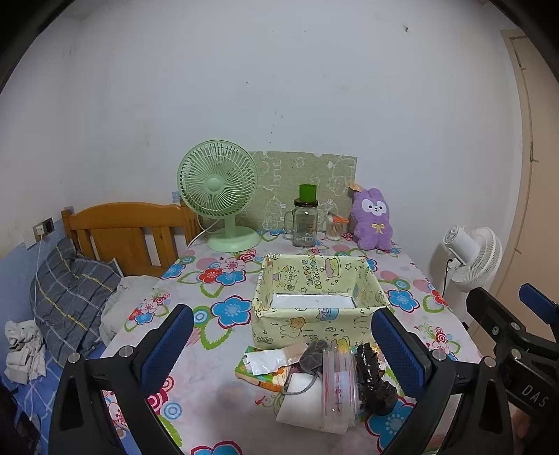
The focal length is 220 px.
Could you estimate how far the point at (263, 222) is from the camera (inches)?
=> Roughly 31.4 inches from the viewpoint.
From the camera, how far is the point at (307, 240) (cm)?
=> Roughly 66.3 centimetres.
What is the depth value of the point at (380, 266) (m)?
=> The depth is 0.564 metres.
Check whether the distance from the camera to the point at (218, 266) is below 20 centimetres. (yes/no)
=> No.
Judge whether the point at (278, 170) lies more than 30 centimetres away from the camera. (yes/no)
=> Yes.
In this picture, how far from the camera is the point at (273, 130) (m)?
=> Somewhere near 0.660 metres.
